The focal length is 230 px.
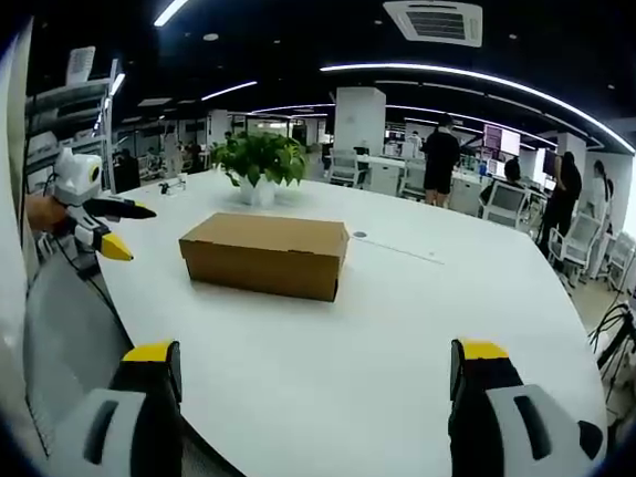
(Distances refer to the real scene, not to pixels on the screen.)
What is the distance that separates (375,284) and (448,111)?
6257mm

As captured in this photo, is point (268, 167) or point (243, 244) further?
point (268, 167)

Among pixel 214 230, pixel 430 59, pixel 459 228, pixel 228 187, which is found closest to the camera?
pixel 214 230

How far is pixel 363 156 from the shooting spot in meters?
3.47

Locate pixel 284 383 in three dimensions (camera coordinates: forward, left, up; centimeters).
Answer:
(24.0, 3.9, -17.4)

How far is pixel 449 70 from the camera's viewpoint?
2723mm

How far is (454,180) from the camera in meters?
2.59

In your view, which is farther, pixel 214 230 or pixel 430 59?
pixel 430 59

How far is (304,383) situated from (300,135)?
249.30 inches

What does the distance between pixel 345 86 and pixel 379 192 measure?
362.3 cm

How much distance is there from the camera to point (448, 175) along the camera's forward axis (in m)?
2.49

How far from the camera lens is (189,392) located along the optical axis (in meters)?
0.20

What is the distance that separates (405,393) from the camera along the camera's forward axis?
0.732 feet

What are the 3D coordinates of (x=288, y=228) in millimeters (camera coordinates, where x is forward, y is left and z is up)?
(450, 58, 19)

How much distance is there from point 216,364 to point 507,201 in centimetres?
274.3

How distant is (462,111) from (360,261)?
6.22 m

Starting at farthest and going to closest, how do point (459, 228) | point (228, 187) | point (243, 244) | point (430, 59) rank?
point (430, 59) > point (228, 187) > point (459, 228) > point (243, 244)

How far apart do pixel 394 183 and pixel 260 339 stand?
3150mm

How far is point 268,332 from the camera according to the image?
317mm

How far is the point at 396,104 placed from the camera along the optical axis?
5.25 metres

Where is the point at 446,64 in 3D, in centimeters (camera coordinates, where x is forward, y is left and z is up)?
(266.6, -217.7, 294.3)

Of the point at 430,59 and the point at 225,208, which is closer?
the point at 225,208

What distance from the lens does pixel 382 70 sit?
3.88 metres
